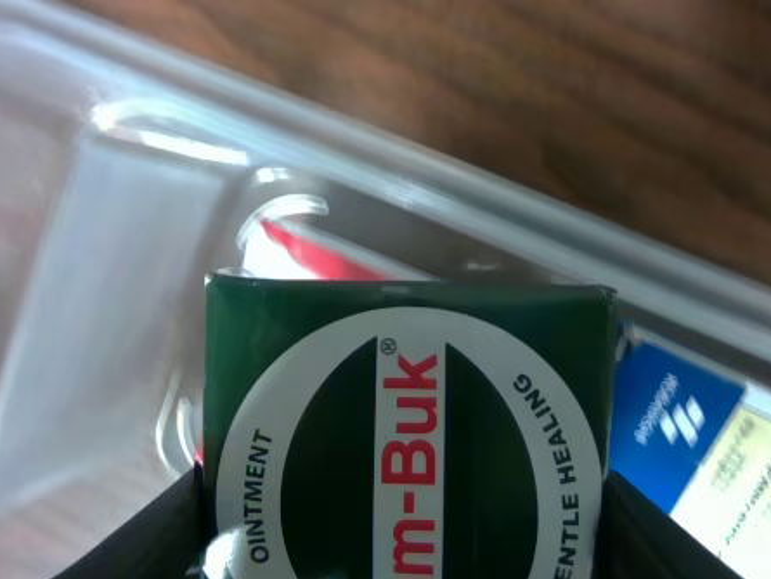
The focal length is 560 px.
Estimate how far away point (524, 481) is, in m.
0.077
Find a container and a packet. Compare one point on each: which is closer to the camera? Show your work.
Container: at (87, 170), depth: about 18.3 cm
Packet: at (409, 397), depth: about 7.7 cm
Depths: 7.7 < 18.3
Closer: packet
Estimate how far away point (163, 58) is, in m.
0.174
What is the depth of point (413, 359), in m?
0.078
